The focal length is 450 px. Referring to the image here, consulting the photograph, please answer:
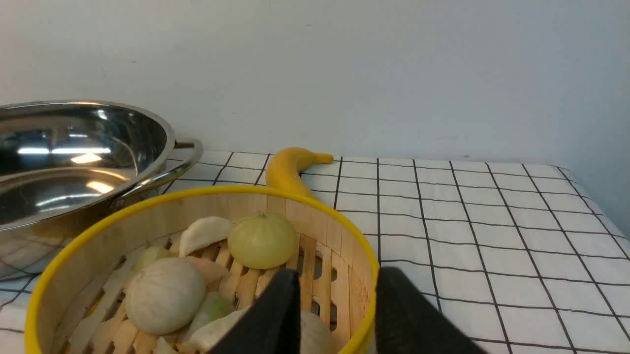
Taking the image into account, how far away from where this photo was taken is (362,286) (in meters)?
0.34

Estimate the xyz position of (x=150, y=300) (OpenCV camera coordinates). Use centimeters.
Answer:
(-11.0, 7.3, 28.3)

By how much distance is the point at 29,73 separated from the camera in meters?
0.55

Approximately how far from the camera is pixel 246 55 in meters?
0.54

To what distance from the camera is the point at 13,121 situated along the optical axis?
0.50 meters

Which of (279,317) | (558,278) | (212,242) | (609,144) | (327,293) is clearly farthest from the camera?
(609,144)

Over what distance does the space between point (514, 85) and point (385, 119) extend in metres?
0.16

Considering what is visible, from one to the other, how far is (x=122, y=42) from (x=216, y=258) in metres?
0.32

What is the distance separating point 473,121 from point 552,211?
5.74 inches

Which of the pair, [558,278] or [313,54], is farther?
[313,54]

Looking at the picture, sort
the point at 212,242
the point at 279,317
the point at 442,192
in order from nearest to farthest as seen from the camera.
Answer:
the point at 279,317, the point at 212,242, the point at 442,192

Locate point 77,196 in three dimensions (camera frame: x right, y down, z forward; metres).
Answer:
(-0.264, 0.012, 0.480)

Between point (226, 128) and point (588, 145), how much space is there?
468mm

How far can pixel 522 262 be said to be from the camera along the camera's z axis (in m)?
0.42

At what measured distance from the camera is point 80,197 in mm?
480

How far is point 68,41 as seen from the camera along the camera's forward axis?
534 millimetres

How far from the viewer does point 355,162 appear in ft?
1.90

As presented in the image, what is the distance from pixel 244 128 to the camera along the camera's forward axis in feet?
1.91

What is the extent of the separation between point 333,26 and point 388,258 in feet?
0.92

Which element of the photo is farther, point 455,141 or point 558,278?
point 455,141

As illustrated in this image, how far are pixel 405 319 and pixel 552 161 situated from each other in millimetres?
580

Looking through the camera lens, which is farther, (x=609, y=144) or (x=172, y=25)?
(x=609, y=144)

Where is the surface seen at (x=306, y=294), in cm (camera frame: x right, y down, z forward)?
(-1.3, 8.3, 33.6)
